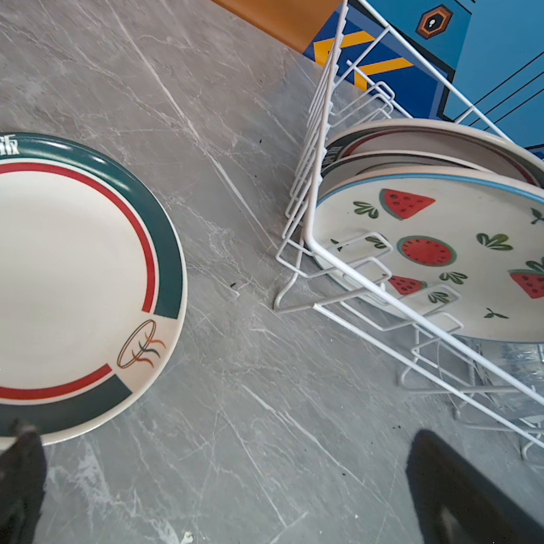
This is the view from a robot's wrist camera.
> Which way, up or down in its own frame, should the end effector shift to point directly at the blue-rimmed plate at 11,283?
Move the gripper down.
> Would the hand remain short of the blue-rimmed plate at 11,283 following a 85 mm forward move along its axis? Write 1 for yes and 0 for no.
1
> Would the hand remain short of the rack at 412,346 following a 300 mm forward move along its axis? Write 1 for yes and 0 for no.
0
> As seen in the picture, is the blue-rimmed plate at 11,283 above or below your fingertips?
In the picture, the blue-rimmed plate at 11,283 is above the fingertips.
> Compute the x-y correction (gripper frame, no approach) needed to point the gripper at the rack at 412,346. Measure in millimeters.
Shift 192 mm to the right and 179 mm down.
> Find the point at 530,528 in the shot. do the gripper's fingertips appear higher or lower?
The gripper's fingertips are higher in the shot.
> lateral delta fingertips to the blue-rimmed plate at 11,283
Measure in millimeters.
Close to 128 mm to the left.
